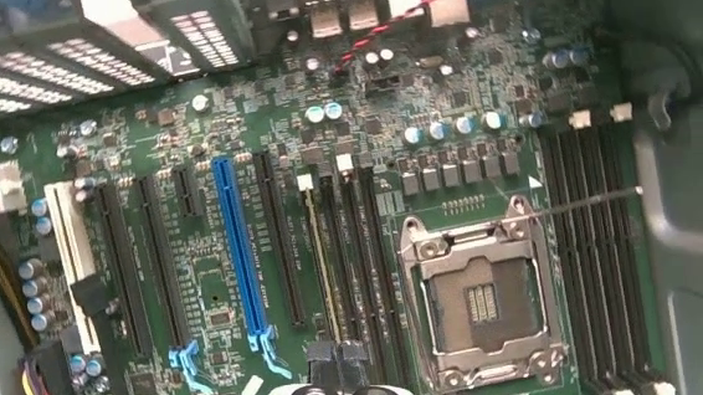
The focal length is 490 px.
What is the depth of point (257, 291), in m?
0.245
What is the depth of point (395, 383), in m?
0.253
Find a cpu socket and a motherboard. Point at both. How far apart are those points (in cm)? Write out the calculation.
Cpu socket: pixel (481, 301), depth ~ 25.3 cm
Motherboard: pixel (427, 201), depth ~ 25.0 cm
Difference across the image ~ 5.9 cm
Depth difference = 25.3 - 25.0 = 0.3 cm
Straight-line distance = sqrt(difference across the image**2 + depth difference**2) = sqrt(5.9**2 + 0.3**2) = 5.9 cm
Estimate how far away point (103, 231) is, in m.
0.244
